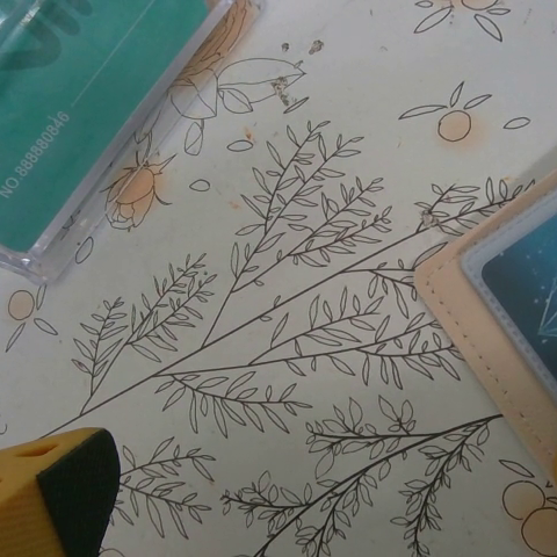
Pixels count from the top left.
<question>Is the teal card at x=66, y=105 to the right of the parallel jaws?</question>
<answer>No.</answer>
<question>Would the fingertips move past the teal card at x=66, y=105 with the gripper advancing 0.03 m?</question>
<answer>No.</answer>
